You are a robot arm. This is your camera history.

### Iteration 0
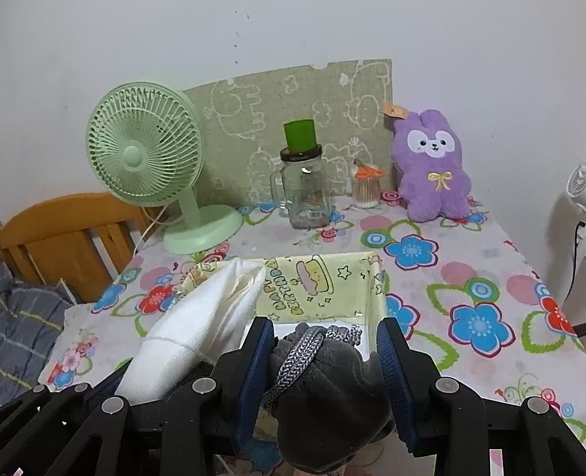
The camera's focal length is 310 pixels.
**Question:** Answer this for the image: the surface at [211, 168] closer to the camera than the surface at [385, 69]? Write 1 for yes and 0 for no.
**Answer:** 0

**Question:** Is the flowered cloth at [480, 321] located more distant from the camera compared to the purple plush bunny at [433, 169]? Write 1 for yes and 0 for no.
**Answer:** 0

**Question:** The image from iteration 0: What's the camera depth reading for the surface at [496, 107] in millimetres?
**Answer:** 521 millimeters


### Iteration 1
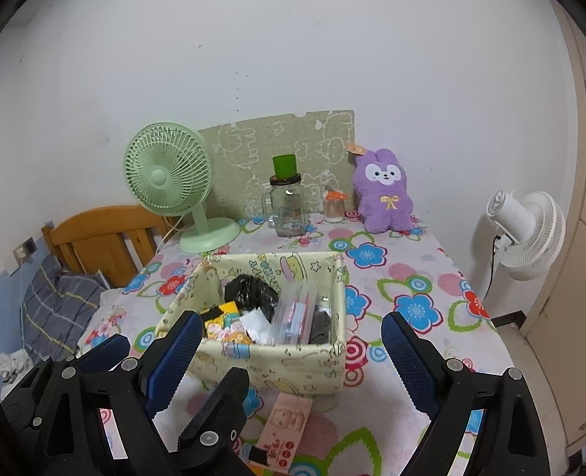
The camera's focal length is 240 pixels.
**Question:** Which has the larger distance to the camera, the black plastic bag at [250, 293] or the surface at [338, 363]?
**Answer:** the black plastic bag at [250, 293]

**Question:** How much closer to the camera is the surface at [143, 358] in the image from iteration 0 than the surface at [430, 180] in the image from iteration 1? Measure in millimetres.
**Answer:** 505 millimeters

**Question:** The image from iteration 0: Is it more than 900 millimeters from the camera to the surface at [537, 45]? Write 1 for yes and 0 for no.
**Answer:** 0


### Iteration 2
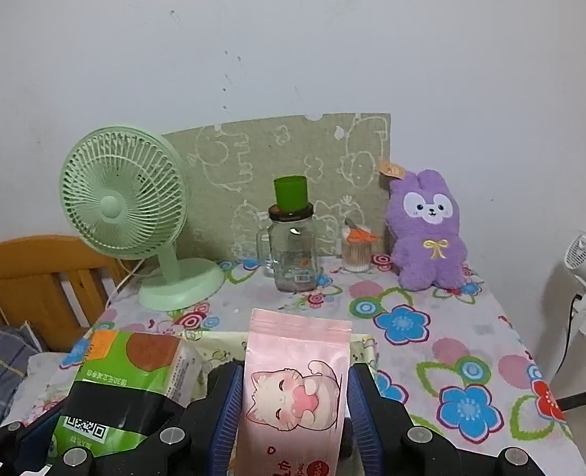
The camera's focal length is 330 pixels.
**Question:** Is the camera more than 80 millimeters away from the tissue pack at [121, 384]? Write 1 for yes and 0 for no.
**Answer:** 1

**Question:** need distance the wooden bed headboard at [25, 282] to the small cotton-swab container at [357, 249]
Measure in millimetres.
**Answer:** 930 millimeters

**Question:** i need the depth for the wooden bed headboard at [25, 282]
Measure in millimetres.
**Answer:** 740 millimeters

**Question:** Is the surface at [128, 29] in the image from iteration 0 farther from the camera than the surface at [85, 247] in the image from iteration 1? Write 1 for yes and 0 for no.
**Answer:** 0

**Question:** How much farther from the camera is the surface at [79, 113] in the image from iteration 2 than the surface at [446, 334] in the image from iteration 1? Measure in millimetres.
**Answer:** 321 millimeters

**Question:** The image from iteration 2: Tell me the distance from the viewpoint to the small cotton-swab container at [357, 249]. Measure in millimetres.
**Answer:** 582 millimeters

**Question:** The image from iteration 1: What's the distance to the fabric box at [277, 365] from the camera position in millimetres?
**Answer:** 202 millimeters

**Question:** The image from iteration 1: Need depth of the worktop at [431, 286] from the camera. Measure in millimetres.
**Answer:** 363 millimeters

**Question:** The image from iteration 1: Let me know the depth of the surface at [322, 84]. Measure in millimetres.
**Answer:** 529 millimeters

